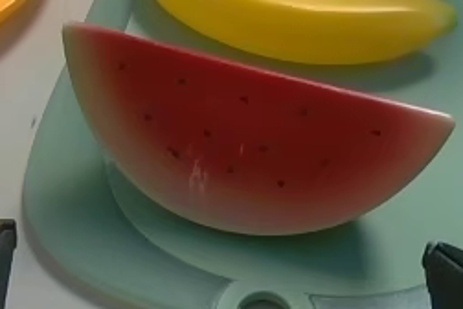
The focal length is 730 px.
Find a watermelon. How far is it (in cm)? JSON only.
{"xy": [243, 148], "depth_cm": 22.3}
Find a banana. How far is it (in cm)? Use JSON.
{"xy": [256, 13], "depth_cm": 28.3}
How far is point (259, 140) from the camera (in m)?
0.220
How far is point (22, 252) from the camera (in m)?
0.255
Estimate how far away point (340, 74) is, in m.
0.287
